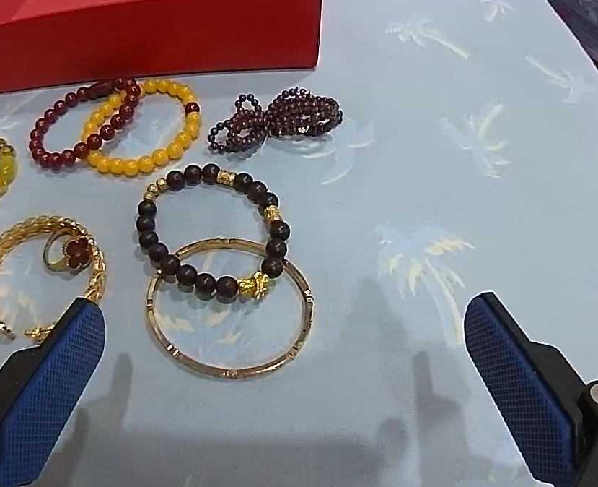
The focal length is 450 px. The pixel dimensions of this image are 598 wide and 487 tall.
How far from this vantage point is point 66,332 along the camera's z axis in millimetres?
94

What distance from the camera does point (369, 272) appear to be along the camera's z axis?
17.0 cm

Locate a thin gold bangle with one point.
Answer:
(229, 321)

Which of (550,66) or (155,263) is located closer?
(155,263)

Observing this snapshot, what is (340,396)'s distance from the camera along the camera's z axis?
14.5cm

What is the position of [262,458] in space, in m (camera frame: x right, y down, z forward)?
(-0.011, 0.070, 0.134)

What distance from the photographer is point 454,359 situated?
151 mm

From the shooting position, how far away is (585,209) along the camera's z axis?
18.6 centimetres

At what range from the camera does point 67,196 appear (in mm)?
186

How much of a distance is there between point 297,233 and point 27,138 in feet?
0.513

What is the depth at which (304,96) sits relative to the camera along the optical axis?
0.208m

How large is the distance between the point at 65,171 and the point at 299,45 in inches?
5.32

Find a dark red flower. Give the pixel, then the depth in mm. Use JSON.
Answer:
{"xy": [71, 256], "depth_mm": 161}

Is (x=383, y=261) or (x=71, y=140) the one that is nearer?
(x=383, y=261)

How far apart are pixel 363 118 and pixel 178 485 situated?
0.179 metres

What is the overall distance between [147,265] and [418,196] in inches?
4.59

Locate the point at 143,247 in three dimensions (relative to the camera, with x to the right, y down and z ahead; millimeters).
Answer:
(-61, 3, 168)

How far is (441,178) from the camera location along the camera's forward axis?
19.4 centimetres

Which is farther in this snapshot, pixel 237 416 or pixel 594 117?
pixel 594 117
